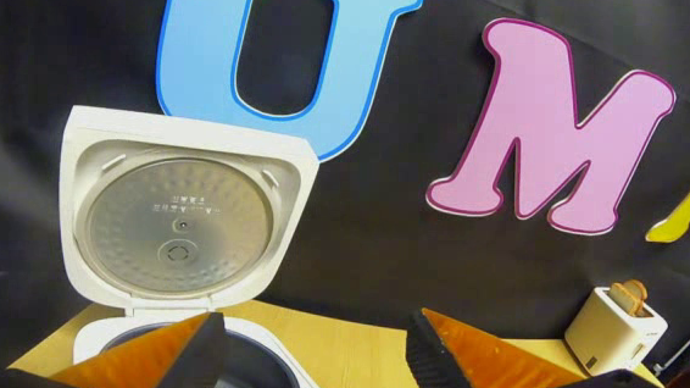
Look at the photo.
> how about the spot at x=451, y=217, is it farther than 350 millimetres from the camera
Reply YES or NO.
YES
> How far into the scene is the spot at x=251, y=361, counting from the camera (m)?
0.403
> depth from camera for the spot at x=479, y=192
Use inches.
21.0
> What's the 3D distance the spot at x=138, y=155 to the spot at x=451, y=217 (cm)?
43.0
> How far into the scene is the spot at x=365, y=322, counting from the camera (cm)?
69.2
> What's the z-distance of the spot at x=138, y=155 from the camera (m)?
0.289
